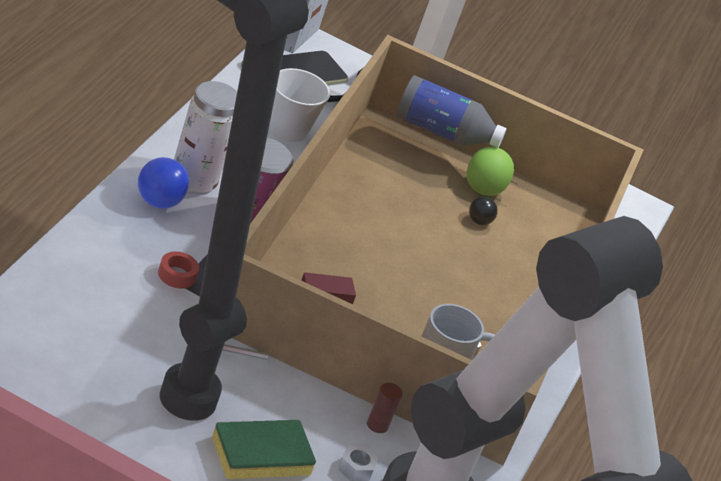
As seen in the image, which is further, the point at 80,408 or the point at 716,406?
the point at 716,406

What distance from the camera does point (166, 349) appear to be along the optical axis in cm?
232.4

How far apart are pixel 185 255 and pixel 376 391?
305 mm

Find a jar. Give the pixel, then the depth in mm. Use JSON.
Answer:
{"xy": [206, 134], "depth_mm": 2505}

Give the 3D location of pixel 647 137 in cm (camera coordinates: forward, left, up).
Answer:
(419.6, -62.2, 22.4)

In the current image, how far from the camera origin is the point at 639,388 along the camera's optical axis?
1.906 meters

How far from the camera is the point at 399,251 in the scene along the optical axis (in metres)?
2.593

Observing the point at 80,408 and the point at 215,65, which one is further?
the point at 215,65

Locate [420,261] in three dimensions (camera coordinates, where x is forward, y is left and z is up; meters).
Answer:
(2.590, -0.081, -0.028)

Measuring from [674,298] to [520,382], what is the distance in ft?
5.827

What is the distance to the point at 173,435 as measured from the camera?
7.277 feet

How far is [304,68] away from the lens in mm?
2857

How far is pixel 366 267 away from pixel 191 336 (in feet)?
1.396

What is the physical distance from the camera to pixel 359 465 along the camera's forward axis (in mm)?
2237

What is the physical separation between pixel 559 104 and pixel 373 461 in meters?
2.064

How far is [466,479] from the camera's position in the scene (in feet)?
7.181

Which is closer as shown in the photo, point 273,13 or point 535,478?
point 273,13

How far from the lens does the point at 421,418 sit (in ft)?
7.024

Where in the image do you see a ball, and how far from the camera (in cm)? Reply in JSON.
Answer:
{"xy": [163, 183], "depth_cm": 248.0}
